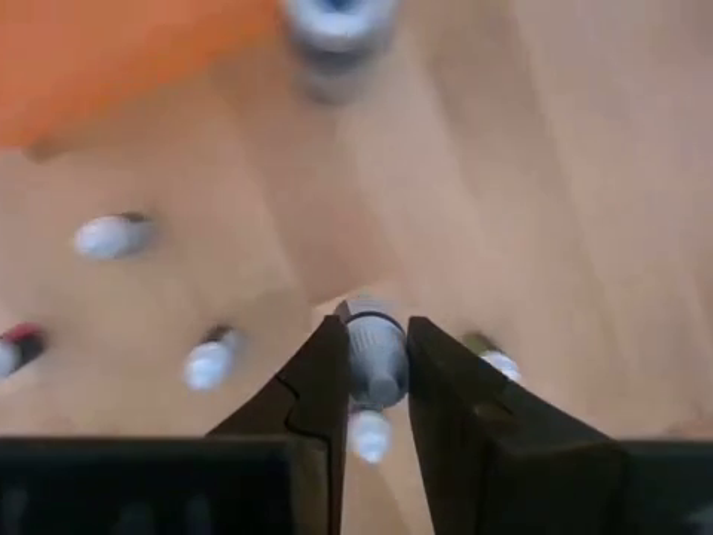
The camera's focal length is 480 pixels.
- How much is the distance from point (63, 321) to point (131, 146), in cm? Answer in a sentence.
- Going straight from point (63, 321) to point (131, 146) covers 9.4 centimetres.
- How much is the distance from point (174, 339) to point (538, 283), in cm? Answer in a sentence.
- Going straight from point (174, 339) to point (538, 283) covers 18.6 centimetres.
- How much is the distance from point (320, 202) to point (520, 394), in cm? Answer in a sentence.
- Going straight from point (320, 202) to point (520, 394) covers 17.3 centimetres.
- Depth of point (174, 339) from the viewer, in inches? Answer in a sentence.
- The camera is separated from point (174, 339) by 9.3 inches.
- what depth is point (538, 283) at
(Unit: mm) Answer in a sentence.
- Point (538, 283) sits 248 millimetres from the camera.
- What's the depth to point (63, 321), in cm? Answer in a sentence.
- From the viewpoint of this photo, point (63, 321) is 23.1 centimetres away.
